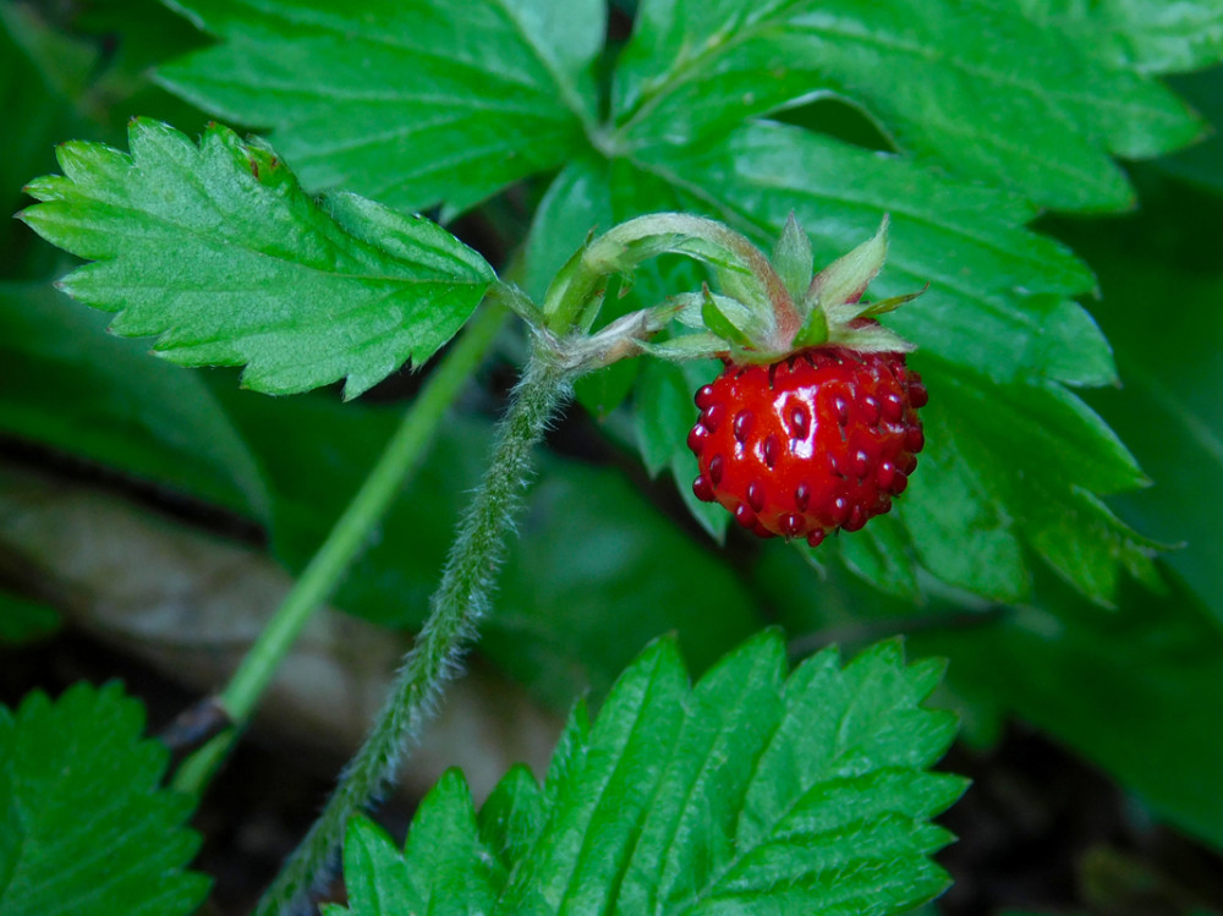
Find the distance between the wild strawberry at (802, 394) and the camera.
~0.082 m

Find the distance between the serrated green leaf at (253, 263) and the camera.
~0.083 m

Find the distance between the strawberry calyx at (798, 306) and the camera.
~0.084 m

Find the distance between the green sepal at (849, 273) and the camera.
~0.084 m

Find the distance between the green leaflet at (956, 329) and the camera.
~0.104 m

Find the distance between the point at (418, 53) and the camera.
~0.112 m

